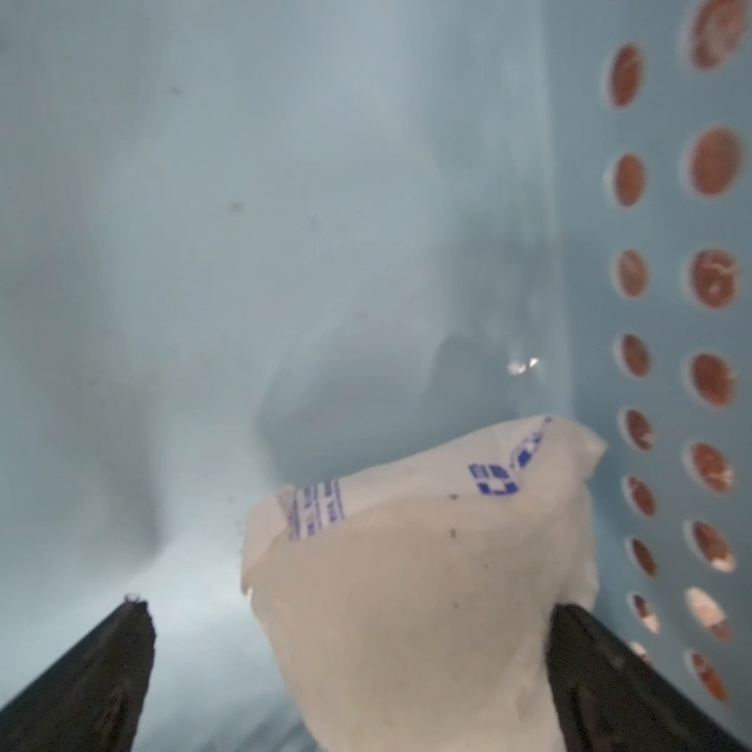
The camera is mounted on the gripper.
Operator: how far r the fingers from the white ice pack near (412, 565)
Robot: 0.024 m
